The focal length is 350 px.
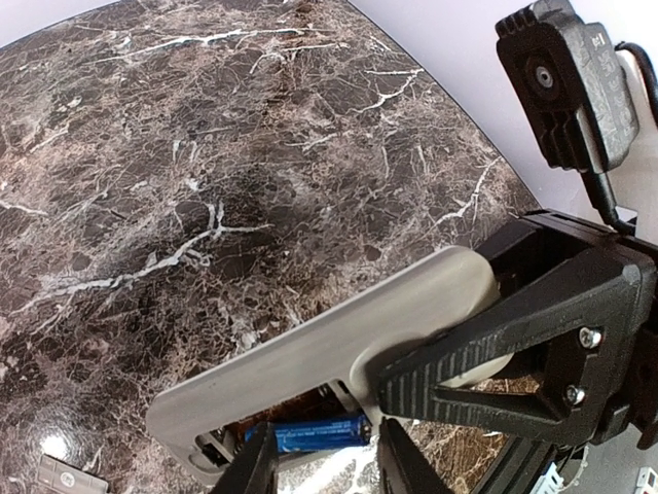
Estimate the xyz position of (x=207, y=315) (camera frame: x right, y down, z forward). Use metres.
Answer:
(-0.084, 0.050, 0.251)

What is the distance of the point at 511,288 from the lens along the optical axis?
0.392 feet

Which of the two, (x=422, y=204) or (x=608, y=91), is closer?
(x=608, y=91)

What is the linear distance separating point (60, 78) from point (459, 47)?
56.2 cm

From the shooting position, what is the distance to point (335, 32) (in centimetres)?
44.0

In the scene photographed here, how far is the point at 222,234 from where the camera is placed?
278 mm

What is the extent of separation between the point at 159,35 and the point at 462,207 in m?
0.41

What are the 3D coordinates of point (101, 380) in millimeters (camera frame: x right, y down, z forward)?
(-156, 94, 206)

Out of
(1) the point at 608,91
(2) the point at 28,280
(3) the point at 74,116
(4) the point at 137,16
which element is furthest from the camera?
(4) the point at 137,16

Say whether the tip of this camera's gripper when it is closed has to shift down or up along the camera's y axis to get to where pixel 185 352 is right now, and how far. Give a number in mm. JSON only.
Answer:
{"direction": "down", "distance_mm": 21}

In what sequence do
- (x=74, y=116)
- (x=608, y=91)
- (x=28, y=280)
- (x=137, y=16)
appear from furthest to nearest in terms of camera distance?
1. (x=137, y=16)
2. (x=74, y=116)
3. (x=28, y=280)
4. (x=608, y=91)

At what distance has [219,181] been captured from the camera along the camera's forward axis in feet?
0.97

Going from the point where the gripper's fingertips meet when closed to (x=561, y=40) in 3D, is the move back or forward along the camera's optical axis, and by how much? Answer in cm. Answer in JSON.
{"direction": "back", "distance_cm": 2.6}

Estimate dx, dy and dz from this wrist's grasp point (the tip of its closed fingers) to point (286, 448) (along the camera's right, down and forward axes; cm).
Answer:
(-1.3, 1.1, 0.9)

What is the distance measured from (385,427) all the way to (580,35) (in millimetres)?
120

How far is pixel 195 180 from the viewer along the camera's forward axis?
0.944 feet

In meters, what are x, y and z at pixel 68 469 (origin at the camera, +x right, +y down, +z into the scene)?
(-0.177, 0.155, 0.169)

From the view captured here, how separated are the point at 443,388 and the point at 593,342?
0.05 m

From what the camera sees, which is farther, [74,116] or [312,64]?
[312,64]

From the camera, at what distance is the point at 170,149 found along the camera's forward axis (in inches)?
11.42

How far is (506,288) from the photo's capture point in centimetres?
12.1

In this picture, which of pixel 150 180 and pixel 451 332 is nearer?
pixel 451 332

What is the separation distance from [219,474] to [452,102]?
51.8 cm

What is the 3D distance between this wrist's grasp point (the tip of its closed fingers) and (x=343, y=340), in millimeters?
29

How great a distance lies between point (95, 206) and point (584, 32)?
1.042ft

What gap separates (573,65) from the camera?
0.223ft

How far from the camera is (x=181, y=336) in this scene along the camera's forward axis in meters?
0.24
